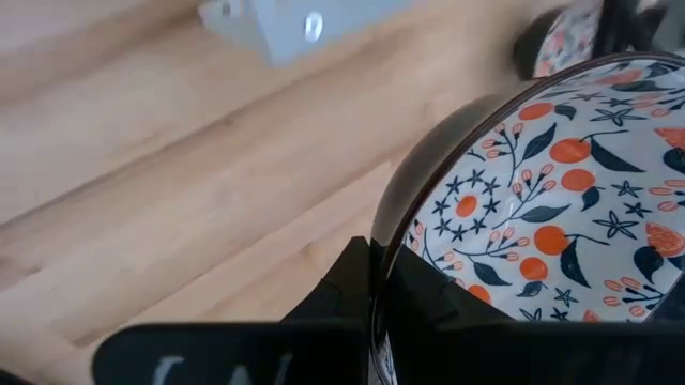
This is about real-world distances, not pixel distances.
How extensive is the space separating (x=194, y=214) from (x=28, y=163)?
12.1cm

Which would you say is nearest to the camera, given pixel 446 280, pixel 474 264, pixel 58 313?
pixel 446 280

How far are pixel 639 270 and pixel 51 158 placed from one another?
13.73 inches

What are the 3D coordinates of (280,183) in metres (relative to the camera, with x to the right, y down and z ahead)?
(-0.066, -0.013, 0.355)

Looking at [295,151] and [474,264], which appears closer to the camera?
[474,264]

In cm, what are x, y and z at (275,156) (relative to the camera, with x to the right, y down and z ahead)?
(-6.8, -3.8, 33.8)

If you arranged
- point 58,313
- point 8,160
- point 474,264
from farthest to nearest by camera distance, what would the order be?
point 58,313 → point 8,160 → point 474,264

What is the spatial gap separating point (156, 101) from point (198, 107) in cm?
3.0

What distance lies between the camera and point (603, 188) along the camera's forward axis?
0.145m

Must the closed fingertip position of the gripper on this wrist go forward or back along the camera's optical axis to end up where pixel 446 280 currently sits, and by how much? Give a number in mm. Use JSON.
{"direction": "back", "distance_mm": 34}

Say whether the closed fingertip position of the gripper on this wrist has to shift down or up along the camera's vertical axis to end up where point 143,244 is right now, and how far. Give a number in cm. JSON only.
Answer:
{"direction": "down", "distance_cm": 2.4}

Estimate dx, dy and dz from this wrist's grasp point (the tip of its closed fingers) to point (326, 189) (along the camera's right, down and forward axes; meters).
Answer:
(-0.031, -0.026, 0.285)

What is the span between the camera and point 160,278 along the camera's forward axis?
32.8cm

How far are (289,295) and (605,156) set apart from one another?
0.377 metres

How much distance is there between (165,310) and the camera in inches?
13.69

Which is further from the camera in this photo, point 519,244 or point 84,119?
point 84,119

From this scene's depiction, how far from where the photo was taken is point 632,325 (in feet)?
0.118

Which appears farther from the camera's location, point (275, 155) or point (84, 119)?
point (275, 155)

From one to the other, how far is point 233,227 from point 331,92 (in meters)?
0.166

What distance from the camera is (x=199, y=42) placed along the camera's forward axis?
10.11 inches

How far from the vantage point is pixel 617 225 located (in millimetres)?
148

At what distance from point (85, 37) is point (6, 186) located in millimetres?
114

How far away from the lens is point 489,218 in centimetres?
14.8

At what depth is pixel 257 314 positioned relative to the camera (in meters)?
0.424

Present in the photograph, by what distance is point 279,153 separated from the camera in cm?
33.9

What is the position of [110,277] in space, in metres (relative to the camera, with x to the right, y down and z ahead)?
(-0.206, 0.072, 0.301)

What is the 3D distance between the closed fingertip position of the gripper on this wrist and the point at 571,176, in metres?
0.096
